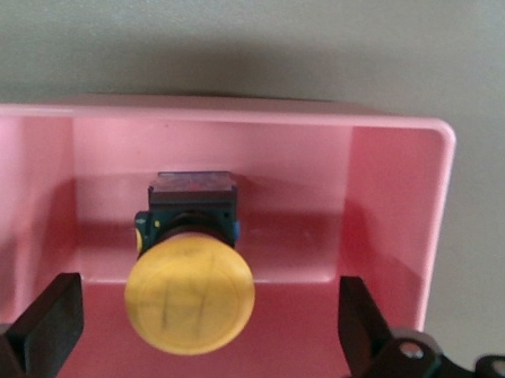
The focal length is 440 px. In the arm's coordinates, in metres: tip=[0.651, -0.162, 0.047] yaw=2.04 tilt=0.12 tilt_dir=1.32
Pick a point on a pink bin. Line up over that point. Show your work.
Pink bin: pixel (342, 185)
Spot straight below the gripper: (214, 287)
Offset right in the image ≈ 0.064 m
Offset up in the image ≈ 0.022 m
Image right, in the arm's axes = (cos(yaw), sin(yaw)) = (cos(2.04), sin(2.04)) = (-0.452, 0.892)
Image up, in the arm's axes = (-sin(yaw), cos(yaw)) = (-0.892, -0.452)
Move = offset right · image right + offset up · image up = 0.064 · (-0.452, 0.892) + 0.022 · (-0.892, -0.452) = (-0.049, 0.047) m
New position = tip + move = (0.651, -0.162) + (-0.049, 0.047) = (0.602, -0.115) m
Length of the move = √((-0.049)² + 0.047²) = 0.068 m
Lined up before the move (within 0.02 m)? 0.068 ≥ 0.02, so no
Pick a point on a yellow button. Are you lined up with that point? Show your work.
Yellow button: pixel (189, 289)
Spot straight below the gripper: (214, 287)
Offset right in the image ≈ -0.008 m
Offset up in the image ≈ 0.022 m
Image right, in the arm's axes = (cos(yaw), sin(yaw)) = (cos(2.04), sin(2.04)) = (-0.452, 0.892)
Image up, in the arm's axes = (-sin(yaw), cos(yaw)) = (-0.892, -0.452)
Move = offset right · image right + offset up · image up = -0.008 · (-0.452, 0.892) + 0.022 · (-0.892, -0.452) = (-0.016, -0.017) m
New position = tip + move = (0.651, -0.162) + (-0.016, -0.017) = (0.635, -0.179) m
Length of the move = √((-0.016)² + (-0.017)²) = 0.023 m
Lined up (within 0.02 m)? 0.023 ≥ 0.02, so no
